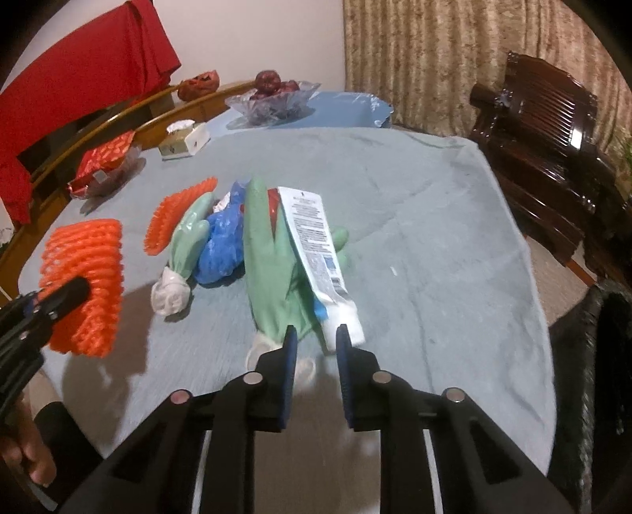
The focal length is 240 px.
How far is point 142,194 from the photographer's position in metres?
0.398

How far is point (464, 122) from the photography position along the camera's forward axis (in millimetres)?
1456

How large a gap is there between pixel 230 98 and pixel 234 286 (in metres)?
0.629

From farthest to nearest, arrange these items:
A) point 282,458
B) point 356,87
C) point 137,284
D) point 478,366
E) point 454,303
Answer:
point 356,87
point 137,284
point 454,303
point 478,366
point 282,458

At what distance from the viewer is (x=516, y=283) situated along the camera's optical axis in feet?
0.569

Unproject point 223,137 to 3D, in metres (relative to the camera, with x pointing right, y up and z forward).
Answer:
(-0.227, 0.322, 0.502)

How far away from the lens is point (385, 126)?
0.827 meters

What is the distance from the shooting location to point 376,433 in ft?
0.429

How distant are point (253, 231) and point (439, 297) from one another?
0.162m

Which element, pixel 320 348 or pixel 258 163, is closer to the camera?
pixel 320 348

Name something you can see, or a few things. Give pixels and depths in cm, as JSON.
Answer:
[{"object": "tube", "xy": [316, 240], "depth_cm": 19.1}]

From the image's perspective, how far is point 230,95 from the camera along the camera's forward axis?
3.453 ft

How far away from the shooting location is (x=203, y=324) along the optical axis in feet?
0.648

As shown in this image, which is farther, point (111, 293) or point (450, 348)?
point (450, 348)

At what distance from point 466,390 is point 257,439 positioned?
0.154 meters

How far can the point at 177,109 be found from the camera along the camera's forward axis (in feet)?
2.946

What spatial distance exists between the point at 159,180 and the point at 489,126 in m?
1.374

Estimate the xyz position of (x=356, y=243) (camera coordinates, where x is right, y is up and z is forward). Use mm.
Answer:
(40, 25, 239)
